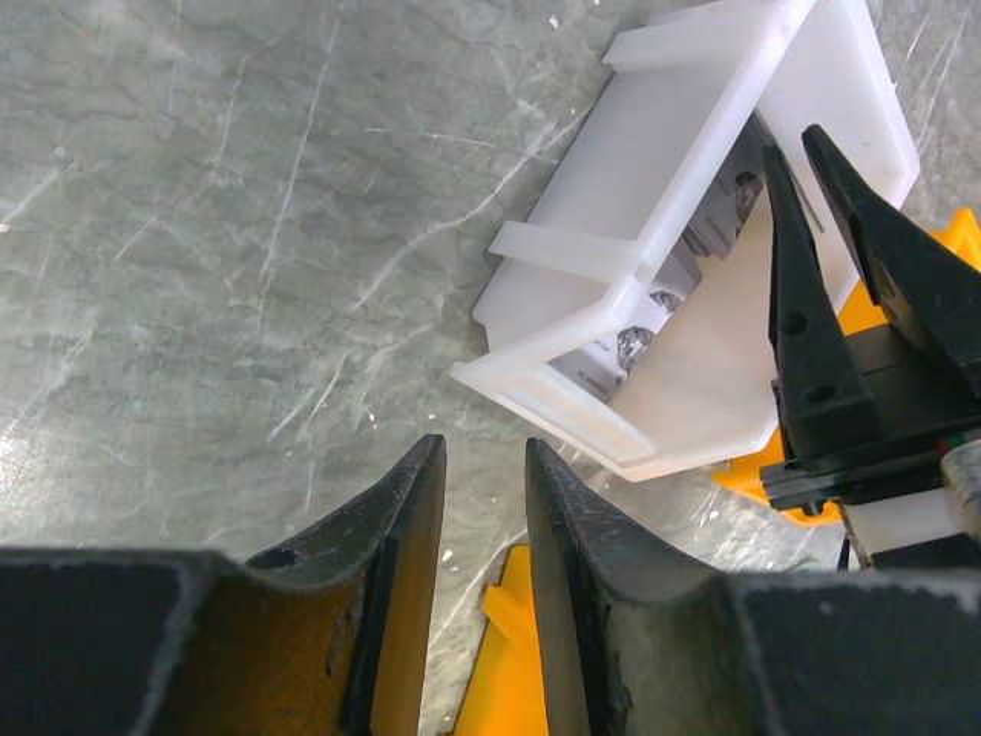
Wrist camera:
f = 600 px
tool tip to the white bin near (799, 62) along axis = 0.158 m
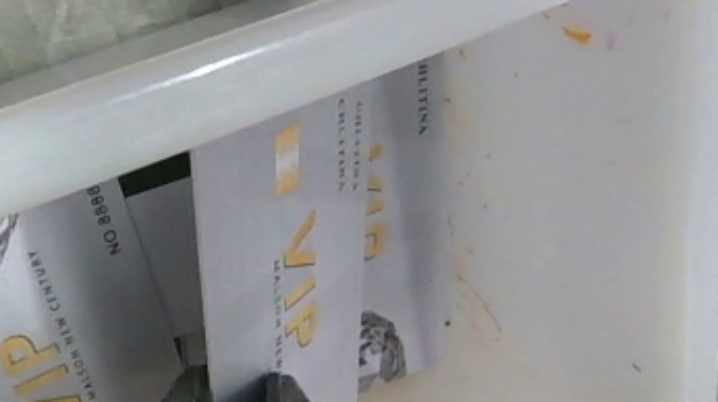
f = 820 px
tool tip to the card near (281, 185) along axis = 0.025 m
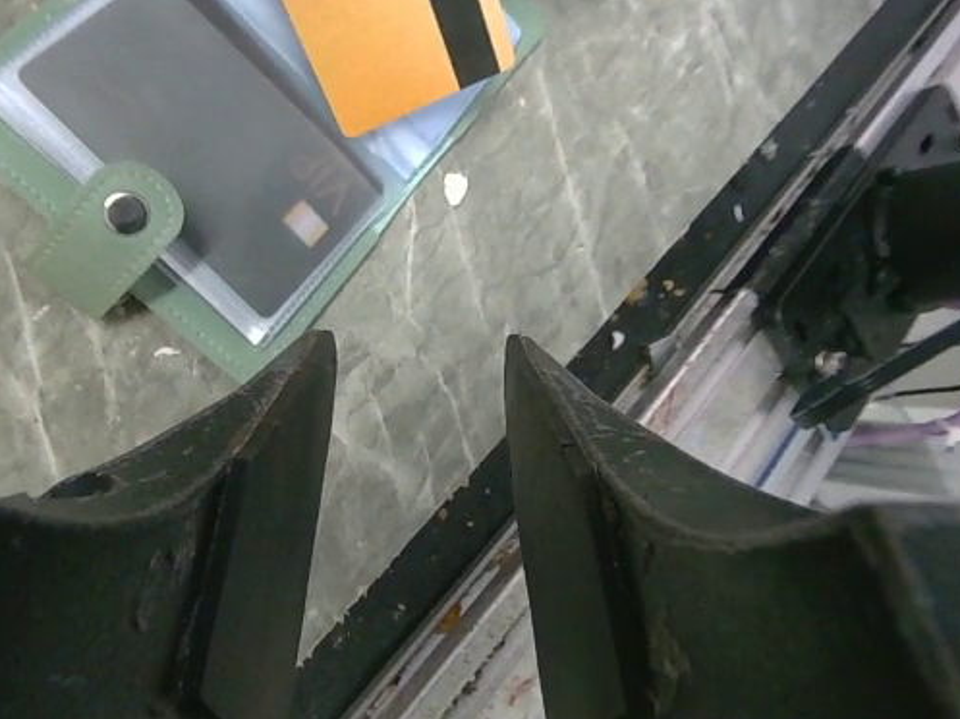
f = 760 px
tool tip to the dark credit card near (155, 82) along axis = 0.079 m
